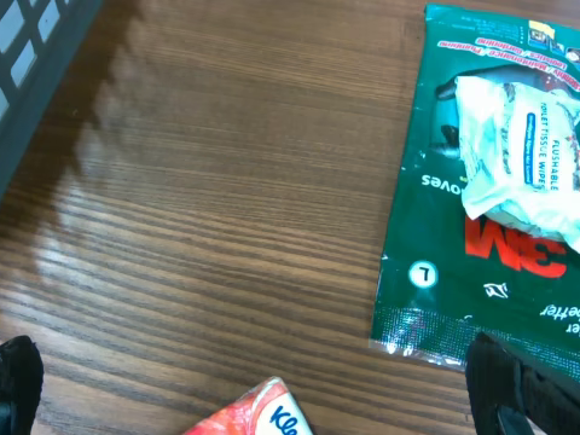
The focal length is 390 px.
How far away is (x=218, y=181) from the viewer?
0.24m

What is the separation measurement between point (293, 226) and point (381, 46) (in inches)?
7.32

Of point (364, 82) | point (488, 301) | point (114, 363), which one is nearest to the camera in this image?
point (114, 363)

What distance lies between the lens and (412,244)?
232 mm

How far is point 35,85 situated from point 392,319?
0.24 meters

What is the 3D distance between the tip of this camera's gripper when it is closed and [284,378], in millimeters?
112

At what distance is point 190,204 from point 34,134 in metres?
0.11

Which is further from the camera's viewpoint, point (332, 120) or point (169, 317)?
point (332, 120)

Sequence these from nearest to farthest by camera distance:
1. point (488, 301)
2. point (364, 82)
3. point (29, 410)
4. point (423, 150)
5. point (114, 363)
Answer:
point (29, 410) < point (114, 363) < point (488, 301) < point (423, 150) < point (364, 82)

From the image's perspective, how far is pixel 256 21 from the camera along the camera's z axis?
320mm

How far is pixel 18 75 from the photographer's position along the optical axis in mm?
196

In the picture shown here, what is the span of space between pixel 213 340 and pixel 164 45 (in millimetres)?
223

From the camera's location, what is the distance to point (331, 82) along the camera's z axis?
29.8 cm

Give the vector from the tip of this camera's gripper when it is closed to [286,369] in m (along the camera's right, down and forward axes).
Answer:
(0.006, 0.043, 0.104)

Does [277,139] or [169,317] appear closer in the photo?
[169,317]

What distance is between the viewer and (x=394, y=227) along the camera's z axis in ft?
0.78

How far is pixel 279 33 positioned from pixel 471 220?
205 mm

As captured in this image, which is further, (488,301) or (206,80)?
(206,80)

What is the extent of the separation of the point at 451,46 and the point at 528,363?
0.941 ft

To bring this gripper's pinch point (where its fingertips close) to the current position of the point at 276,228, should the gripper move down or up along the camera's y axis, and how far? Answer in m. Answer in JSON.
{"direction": "up", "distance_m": 0.027}

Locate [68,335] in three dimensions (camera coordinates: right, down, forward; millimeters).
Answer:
(-112, 60, 189)

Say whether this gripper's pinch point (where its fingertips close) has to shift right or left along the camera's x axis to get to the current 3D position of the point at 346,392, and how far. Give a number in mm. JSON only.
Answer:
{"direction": "right", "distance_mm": 36}

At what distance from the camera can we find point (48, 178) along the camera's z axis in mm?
227

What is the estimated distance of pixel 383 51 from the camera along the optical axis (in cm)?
32.4

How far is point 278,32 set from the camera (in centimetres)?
31.7

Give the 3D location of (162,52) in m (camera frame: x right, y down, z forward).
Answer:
(-0.096, -0.124, 0.289)

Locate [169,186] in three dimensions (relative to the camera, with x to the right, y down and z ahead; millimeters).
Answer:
(-74, -19, 236)
